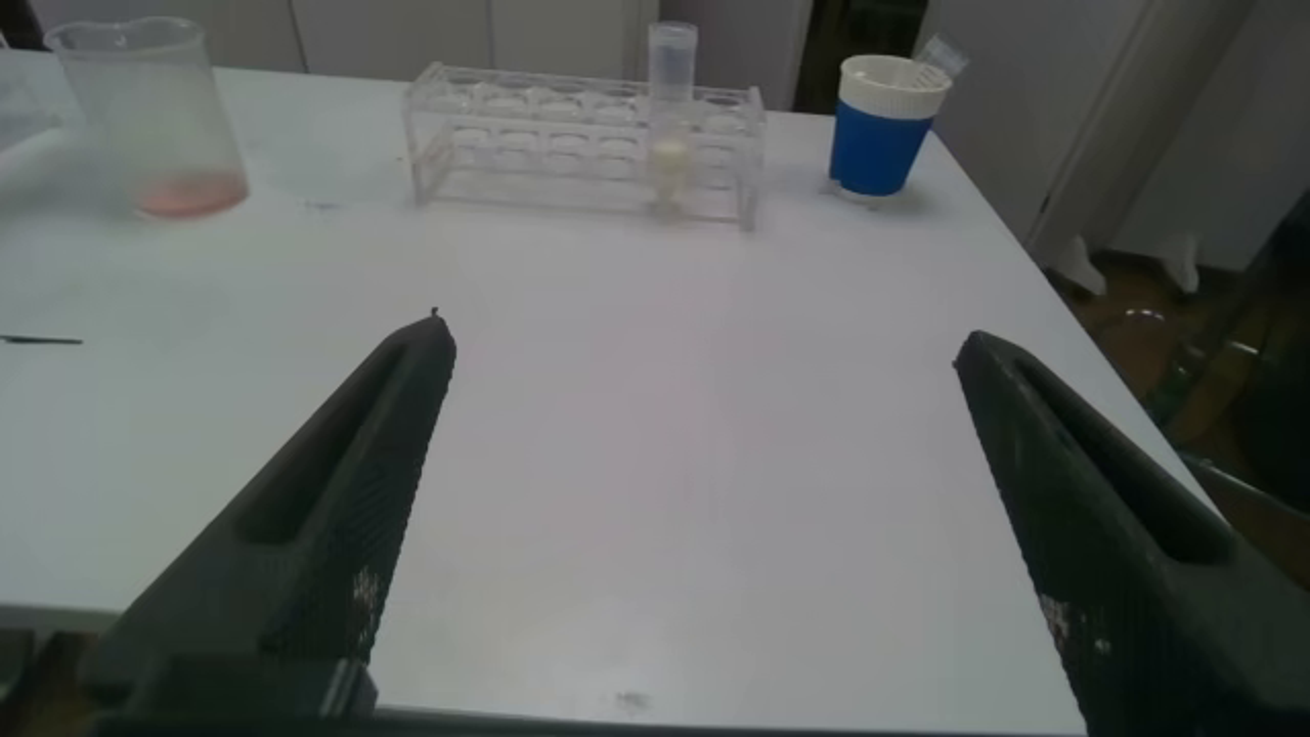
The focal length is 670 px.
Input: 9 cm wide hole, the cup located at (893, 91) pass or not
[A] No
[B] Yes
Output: B
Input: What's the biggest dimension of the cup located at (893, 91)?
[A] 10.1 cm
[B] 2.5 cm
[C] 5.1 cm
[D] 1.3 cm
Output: A
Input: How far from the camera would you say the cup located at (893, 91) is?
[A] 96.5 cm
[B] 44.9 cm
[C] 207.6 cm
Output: B
